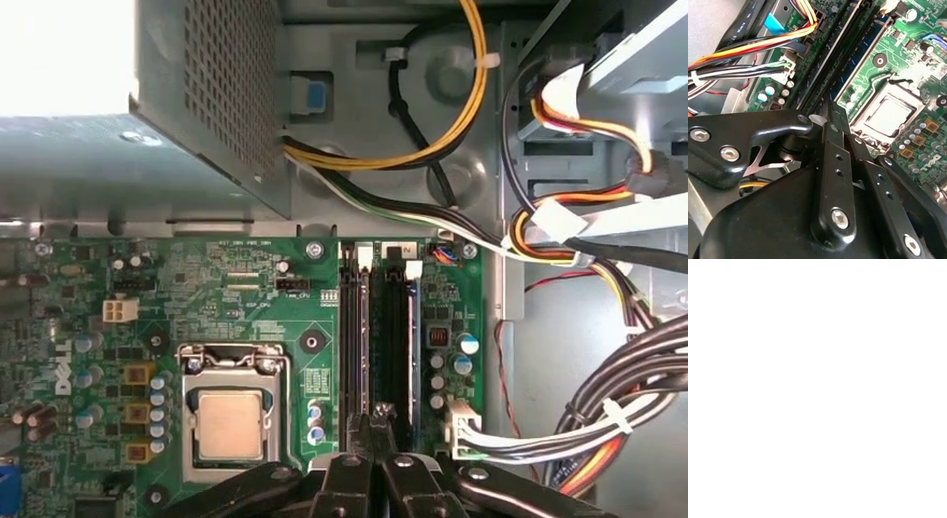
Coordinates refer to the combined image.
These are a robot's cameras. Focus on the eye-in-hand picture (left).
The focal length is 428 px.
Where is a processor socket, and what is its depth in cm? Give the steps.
Location: (230, 416)
Edges: (229, 390), (229, 461)
Size in the image = 461 - 390 = 71 px
Real size ~ 3.3 cm
Distance = focal length * real size / size in the image = 428 * 3.3 / 71 = 19.9 cm
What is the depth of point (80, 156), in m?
0.088
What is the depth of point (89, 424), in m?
0.196
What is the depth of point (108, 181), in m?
0.114
